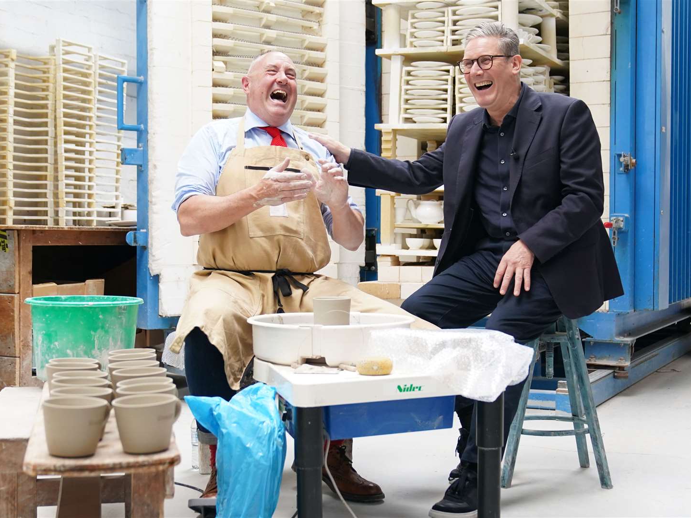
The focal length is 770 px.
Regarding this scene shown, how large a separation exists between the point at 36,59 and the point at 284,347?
6.82 metres

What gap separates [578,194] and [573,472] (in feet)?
4.32

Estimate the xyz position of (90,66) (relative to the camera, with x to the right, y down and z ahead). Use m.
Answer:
(-2.66, -2.02, 8.03)

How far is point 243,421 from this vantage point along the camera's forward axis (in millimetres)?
2144

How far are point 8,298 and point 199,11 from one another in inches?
88.8

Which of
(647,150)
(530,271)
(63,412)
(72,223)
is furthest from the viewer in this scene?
(72,223)

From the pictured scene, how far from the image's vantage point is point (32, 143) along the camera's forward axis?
8.40m

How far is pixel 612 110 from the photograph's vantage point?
5.00m

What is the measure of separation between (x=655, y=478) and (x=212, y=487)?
1.98 meters

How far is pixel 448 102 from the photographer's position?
516 cm

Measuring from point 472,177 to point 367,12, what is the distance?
341cm

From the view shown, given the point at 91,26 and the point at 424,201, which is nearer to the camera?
the point at 424,201

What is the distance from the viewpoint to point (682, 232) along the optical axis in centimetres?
574

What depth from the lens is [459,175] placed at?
341 cm

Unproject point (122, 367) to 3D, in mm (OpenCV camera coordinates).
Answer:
(-613, 297, 2109)

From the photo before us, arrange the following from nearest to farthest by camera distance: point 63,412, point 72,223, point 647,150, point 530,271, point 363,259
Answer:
point 63,412 → point 530,271 → point 647,150 → point 363,259 → point 72,223

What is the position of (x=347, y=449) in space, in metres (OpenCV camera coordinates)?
(0.01, 0.79, 3.18)

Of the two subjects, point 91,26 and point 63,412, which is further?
point 91,26

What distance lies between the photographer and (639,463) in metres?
3.67

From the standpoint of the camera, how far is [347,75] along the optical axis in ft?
18.7

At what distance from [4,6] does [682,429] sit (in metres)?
7.80

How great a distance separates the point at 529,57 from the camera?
5.14 meters

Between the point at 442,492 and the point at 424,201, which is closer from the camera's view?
the point at 442,492
